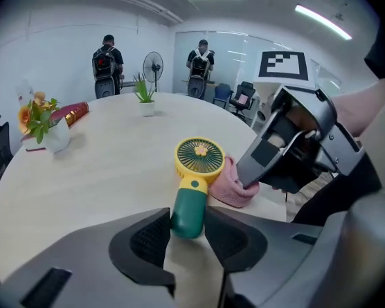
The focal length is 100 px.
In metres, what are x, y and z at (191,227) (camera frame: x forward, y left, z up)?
(0.094, 0.000, -0.075)

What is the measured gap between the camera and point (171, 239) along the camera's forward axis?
9.9cm

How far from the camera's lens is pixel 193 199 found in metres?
0.11

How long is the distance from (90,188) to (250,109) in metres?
3.66

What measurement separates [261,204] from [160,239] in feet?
0.54

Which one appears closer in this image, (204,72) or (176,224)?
(176,224)

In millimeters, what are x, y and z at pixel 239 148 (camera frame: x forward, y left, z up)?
(261, -123, 15)

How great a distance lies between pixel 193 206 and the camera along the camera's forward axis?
103mm

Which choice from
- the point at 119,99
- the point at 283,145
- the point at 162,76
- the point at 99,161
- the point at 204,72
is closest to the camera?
the point at 283,145

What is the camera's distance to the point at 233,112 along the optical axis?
9.577ft

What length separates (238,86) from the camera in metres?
2.67

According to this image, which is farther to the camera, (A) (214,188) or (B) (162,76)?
(B) (162,76)

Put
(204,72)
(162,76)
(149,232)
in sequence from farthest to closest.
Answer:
(162,76), (204,72), (149,232)

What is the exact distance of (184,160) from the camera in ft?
0.47

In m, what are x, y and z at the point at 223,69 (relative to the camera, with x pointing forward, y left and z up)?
(2.721, -0.979, 2.613)

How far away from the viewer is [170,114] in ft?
1.18

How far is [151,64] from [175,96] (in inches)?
109.19

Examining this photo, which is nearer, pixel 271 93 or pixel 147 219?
pixel 147 219

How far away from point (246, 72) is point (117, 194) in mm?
3868

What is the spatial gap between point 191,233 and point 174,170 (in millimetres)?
104

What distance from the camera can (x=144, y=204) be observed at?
12.5 cm

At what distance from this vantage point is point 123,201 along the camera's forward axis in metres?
0.12

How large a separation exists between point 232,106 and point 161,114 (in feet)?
10.46
